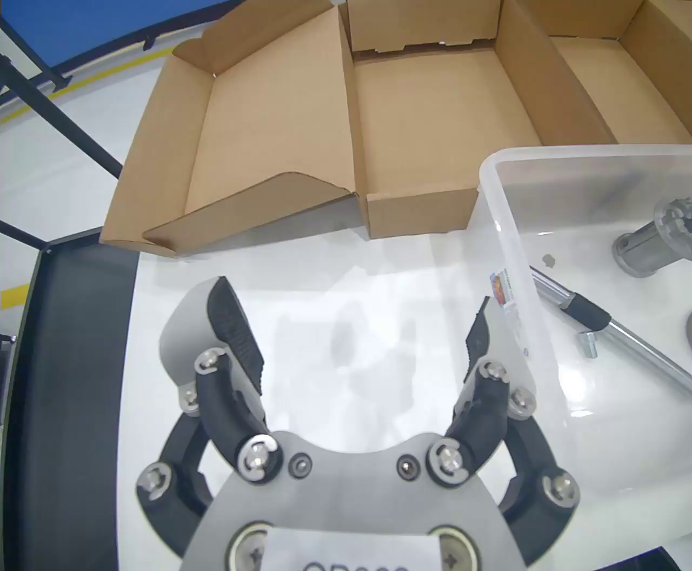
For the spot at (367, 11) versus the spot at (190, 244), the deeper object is the spot at (367, 11).
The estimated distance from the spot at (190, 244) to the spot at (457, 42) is 42.7 centimeters.
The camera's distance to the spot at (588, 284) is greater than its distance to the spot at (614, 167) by 4.9 centimeters.
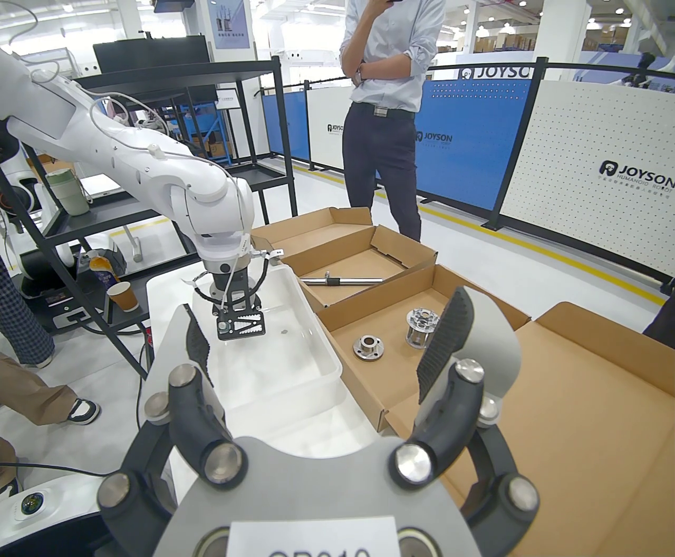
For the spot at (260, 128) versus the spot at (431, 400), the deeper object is the spot at (260, 128).
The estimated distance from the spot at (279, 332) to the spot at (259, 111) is 429.3 centimeters.
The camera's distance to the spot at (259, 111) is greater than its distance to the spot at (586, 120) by 242.1 centimeters.
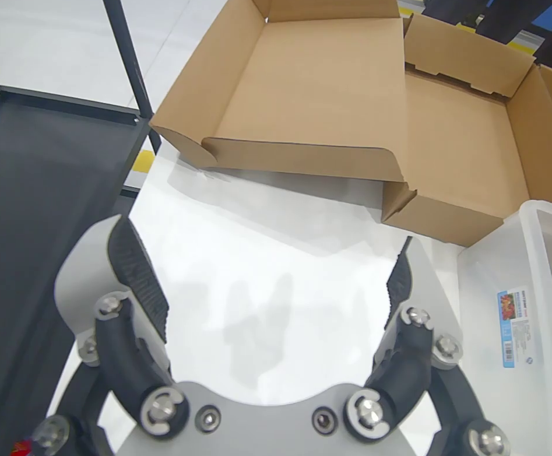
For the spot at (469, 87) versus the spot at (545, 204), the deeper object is the spot at (469, 87).
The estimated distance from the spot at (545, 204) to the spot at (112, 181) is 56.4 centimeters.
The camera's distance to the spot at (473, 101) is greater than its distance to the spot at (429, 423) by 19.9 centimeters.
